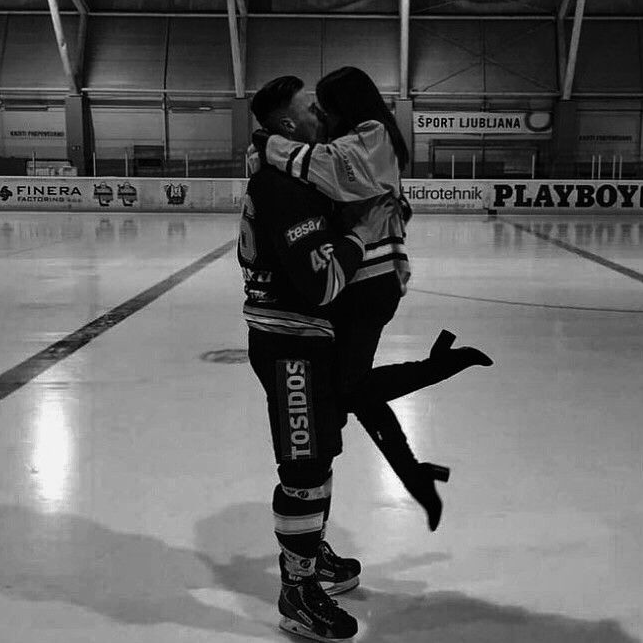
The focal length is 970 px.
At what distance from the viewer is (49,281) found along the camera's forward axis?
10992 millimetres

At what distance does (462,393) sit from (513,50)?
1129 inches

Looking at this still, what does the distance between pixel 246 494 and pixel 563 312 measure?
571 centimetres

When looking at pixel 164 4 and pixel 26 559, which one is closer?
pixel 26 559

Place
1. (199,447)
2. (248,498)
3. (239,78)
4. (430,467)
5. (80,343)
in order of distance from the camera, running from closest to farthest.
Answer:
(430,467)
(248,498)
(199,447)
(80,343)
(239,78)

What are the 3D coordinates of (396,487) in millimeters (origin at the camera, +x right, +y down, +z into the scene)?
(310, 686, 4000)

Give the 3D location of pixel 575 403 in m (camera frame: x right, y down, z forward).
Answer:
(1.44, 0.46, 5.49)

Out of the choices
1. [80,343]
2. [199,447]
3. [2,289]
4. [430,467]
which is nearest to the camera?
[430,467]

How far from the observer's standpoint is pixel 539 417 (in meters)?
5.18

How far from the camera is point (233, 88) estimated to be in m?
32.3

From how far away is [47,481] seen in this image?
407 cm

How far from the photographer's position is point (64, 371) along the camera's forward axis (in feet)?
20.5

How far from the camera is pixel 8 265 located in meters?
12.6

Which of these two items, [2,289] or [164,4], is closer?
[2,289]

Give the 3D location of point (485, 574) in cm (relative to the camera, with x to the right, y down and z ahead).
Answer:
(53, 82, 316)

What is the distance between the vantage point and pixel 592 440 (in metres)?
4.73

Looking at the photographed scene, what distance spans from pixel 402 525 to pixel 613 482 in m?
1.07

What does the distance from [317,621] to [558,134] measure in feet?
101

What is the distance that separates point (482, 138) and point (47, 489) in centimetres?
2955

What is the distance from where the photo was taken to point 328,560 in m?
3.06

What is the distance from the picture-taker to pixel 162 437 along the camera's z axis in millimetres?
4746

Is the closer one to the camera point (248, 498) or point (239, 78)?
point (248, 498)

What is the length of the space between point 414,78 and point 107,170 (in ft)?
34.8
